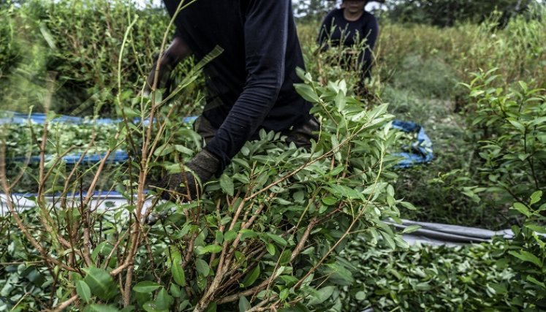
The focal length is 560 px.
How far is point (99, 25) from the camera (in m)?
4.428
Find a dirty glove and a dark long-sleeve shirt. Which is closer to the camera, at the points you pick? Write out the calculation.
Dirty glove: at (188, 178), depth: about 167.8 cm
Dark long-sleeve shirt: at (351, 33), depth: about 415.7 cm
Comparison: 167.8 < 415.7
Closer to the camera: dirty glove
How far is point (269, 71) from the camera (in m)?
1.754
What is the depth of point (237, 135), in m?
1.731
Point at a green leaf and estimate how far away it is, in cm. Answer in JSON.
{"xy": [177, 267], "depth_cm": 141.6}
